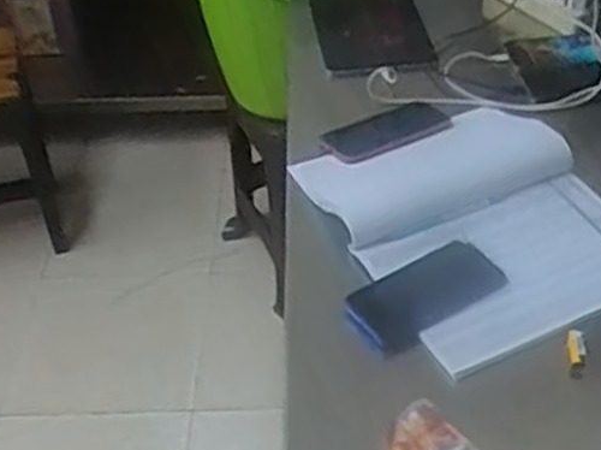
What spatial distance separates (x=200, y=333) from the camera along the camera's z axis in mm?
1885

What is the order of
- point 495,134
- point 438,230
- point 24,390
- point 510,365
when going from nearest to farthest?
1. point 510,365
2. point 438,230
3. point 495,134
4. point 24,390

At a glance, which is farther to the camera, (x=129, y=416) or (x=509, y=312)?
(x=129, y=416)

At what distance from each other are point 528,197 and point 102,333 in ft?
3.65

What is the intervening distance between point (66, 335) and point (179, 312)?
233 millimetres

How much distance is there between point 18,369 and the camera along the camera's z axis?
183.4 centimetres

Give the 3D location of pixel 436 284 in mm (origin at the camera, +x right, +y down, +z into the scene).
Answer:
(143, 62, 925)

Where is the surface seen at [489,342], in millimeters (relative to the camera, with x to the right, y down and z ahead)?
(188, 116, 872)

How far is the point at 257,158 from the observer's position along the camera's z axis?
1897 millimetres

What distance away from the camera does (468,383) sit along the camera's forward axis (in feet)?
2.78

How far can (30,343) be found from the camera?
1.85m

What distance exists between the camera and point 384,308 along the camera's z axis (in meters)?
0.90

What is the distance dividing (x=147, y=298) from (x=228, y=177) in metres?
0.33

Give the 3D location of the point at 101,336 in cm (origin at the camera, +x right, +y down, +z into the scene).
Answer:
(-41.1, 23.1, 186.4)

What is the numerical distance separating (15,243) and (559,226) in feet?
4.14

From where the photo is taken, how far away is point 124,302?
1.89 metres

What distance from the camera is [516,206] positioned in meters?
1.01

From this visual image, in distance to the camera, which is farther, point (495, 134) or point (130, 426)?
point (130, 426)

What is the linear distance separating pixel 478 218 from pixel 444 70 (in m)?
0.34

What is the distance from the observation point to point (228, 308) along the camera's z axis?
1895 mm

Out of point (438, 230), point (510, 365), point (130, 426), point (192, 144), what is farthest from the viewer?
point (192, 144)

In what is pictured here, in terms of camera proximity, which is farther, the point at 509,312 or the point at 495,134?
the point at 495,134

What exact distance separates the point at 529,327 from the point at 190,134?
1.30 metres
